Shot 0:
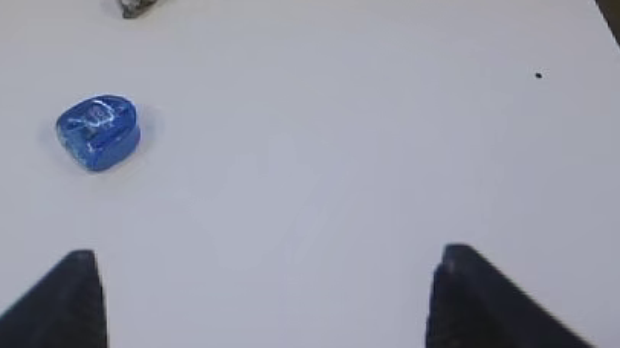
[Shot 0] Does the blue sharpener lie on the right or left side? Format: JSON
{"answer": "left"}

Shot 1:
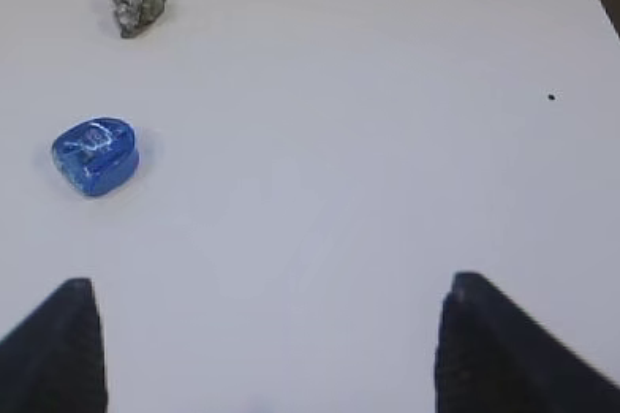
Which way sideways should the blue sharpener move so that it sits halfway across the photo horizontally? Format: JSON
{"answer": "right"}

